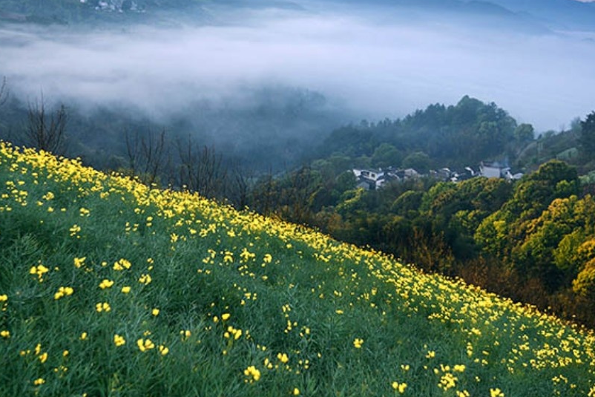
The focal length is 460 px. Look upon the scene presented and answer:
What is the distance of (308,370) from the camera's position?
4.95 meters

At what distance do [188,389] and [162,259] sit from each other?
3020 mm

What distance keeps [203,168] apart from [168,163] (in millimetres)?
9618

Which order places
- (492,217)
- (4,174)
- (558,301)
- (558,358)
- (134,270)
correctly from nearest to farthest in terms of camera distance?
1. (134,270)
2. (4,174)
3. (558,358)
4. (558,301)
5. (492,217)

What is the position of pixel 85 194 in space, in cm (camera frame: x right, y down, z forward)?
(-436, -10, 905)

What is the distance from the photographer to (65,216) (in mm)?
6665

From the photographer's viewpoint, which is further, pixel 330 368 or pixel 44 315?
pixel 330 368

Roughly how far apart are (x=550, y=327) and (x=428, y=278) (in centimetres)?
345

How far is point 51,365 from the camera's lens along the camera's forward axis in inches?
131

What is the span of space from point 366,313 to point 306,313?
5.29 feet

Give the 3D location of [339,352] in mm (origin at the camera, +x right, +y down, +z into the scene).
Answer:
(495, 1931, 6113)

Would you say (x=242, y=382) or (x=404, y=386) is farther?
(x=404, y=386)

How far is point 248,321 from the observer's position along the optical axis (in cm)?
587

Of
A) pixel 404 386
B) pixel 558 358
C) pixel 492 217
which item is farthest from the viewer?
pixel 492 217

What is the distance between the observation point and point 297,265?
9882 mm

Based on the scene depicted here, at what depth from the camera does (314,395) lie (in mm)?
4113

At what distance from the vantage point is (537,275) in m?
53.5

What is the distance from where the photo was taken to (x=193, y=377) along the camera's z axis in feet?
12.1

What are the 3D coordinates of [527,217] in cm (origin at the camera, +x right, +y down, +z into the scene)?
(3077, 226, 6540)

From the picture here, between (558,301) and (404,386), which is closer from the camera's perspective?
(404,386)

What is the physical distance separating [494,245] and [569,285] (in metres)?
12.8

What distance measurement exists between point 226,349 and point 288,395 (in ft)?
2.45

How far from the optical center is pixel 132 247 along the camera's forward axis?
6343 mm
